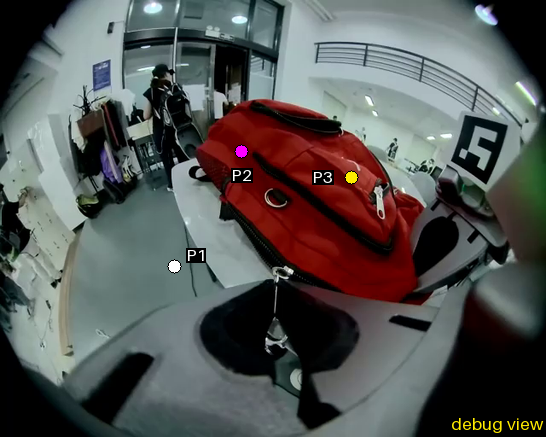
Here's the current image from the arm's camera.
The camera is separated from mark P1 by 82.9 centimeters.
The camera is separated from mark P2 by 16.1 centimeters.
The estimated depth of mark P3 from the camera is 13.2 centimeters.
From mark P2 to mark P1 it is 109.0 centimeters.
